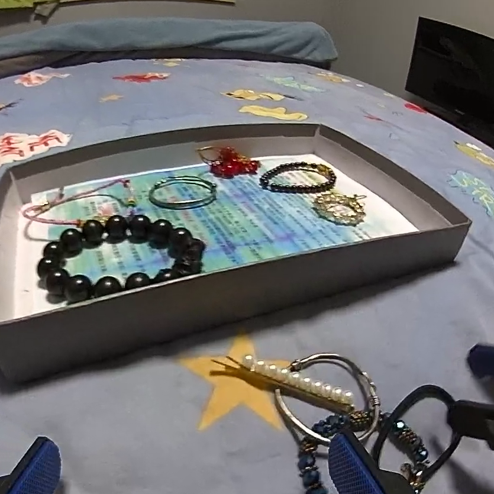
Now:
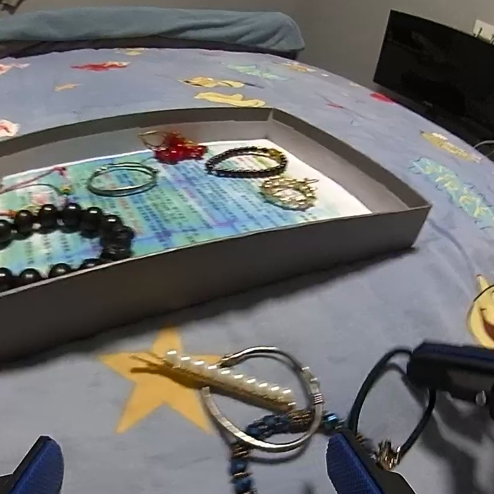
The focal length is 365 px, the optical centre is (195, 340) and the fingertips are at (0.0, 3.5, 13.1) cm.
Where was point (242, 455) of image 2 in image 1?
[310, 451]
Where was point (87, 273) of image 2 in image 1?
[168, 285]
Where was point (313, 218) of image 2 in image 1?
[365, 235]
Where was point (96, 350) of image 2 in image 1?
[177, 354]
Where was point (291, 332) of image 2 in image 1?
[350, 340]
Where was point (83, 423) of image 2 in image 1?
[166, 421]
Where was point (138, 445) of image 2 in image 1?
[217, 441]
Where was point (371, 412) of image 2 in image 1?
[420, 414]
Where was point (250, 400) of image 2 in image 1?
[316, 401]
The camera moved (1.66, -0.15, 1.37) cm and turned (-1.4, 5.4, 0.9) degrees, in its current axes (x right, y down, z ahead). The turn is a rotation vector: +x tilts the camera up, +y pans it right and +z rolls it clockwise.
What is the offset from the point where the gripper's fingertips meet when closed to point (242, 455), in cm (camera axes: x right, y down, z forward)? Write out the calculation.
Match in image 1: (310, 451)
Lens distortion: too large to triangulate
Depth by eye ≈ 13.0 cm
Right of the camera ≈ 1.8 cm
Down from the camera ≈ 4.3 cm
From the fingertips = (right, down, depth) - fingertips = (1.8, 4.3, 13.0) - (0.0, 3.5, 13.1) = (1.8, 0.8, -0.1) cm
Between the fingers? yes
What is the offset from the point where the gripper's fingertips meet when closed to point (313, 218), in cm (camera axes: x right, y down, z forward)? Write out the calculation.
Match in image 1: (365, 235)
Lens distortion: too large to triangulate
Depth by eye ≈ 22.2 cm
Right of the camera ≈ 7.8 cm
Down from the camera ≈ -8.1 cm
From the fingertips = (right, down, depth) - fingertips = (7.8, -8.1, 22.2) - (0.0, 3.5, 13.1) = (7.8, -11.6, 9.1) cm
Between the fingers? no
